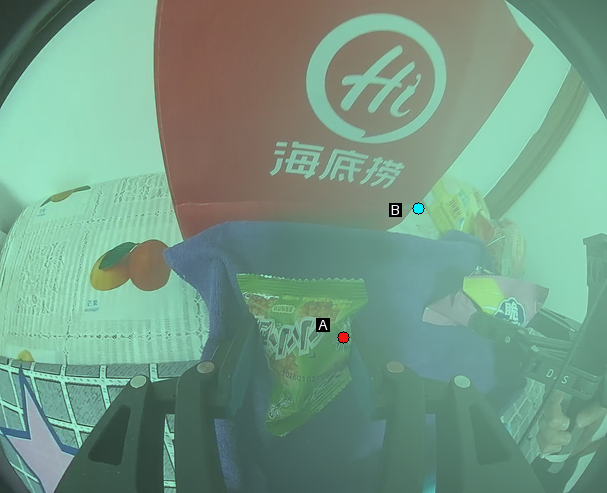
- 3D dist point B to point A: 29.6 cm.
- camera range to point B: 31.1 cm.
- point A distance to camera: 8.9 cm.
